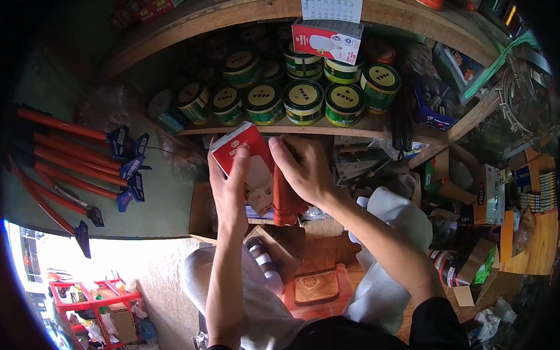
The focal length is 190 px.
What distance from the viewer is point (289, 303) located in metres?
0.523

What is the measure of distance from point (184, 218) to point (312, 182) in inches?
29.81

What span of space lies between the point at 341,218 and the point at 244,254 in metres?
0.393

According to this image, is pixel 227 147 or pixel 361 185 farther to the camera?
pixel 361 185

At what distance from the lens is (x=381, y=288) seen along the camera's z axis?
0.287 metres

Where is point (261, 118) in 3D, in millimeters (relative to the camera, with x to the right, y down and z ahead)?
(-48, -143, 458)

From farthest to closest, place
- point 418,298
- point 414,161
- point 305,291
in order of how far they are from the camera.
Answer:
point 305,291 > point 414,161 > point 418,298

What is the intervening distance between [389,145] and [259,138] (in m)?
0.389

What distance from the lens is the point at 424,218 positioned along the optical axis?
0.278m

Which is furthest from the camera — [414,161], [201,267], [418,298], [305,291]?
[305,291]

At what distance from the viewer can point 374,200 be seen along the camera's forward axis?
52.3cm

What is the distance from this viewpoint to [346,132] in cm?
47.8

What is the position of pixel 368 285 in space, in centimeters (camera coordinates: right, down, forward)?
(19.8, 25.0, 33.1)

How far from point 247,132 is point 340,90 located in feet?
0.985

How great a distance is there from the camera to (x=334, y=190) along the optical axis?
0.844 feet

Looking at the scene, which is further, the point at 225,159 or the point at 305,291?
the point at 305,291

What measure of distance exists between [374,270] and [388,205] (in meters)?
0.184

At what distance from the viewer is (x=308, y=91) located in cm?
42.2

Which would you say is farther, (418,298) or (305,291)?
(305,291)

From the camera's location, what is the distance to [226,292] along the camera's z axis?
0.248 meters

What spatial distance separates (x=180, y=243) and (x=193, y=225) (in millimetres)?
427

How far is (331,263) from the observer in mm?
871

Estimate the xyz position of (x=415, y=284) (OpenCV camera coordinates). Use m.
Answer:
(0.219, 0.179, 0.201)
